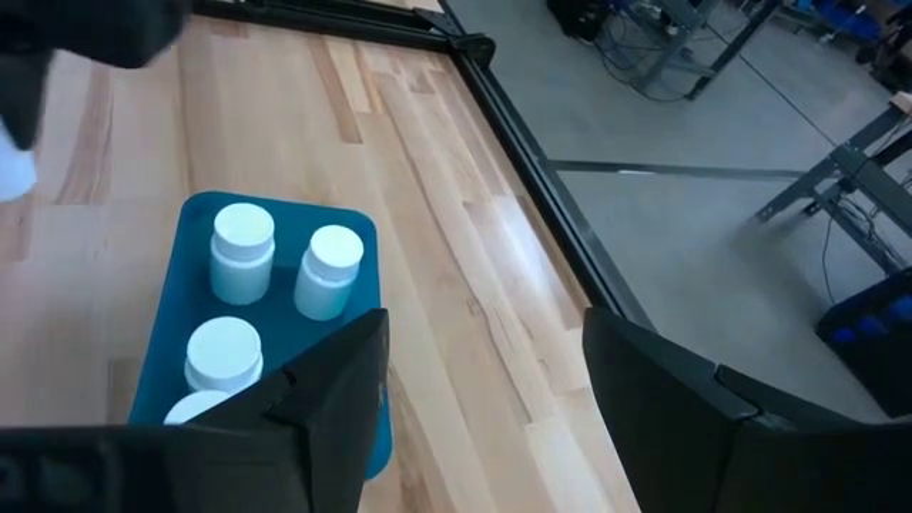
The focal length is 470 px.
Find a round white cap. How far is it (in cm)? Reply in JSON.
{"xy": [245, 227], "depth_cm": 29.2}
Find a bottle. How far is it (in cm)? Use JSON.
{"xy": [328, 275], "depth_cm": 30.6}
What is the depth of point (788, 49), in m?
4.748
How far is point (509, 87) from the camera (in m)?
2.575
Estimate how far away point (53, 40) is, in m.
0.183
